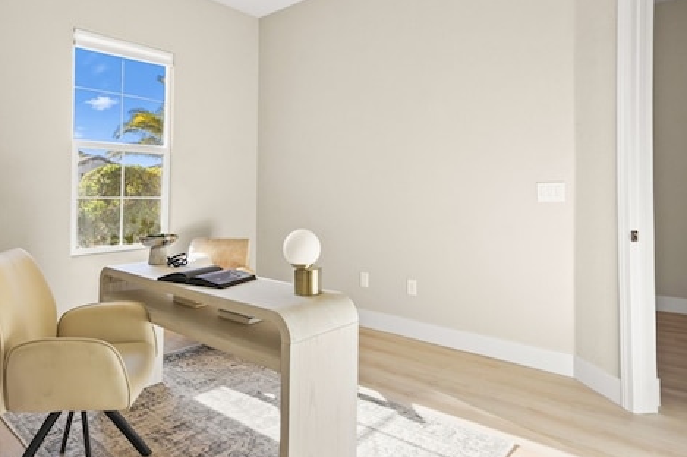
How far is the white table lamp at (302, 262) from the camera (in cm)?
167.5
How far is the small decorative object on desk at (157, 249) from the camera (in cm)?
234.0
